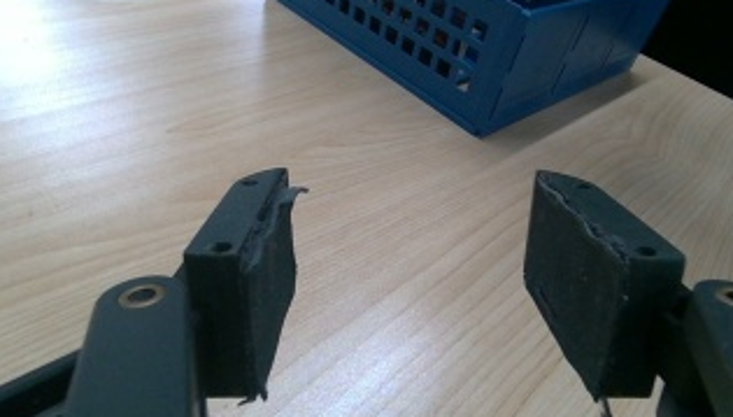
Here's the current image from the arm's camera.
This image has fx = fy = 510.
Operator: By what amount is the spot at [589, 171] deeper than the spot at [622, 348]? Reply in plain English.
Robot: 10.2 inches.
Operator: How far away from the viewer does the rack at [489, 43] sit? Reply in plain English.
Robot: 12.3 inches from the camera.
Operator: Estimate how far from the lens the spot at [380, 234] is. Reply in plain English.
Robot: It's 10.3 inches away.
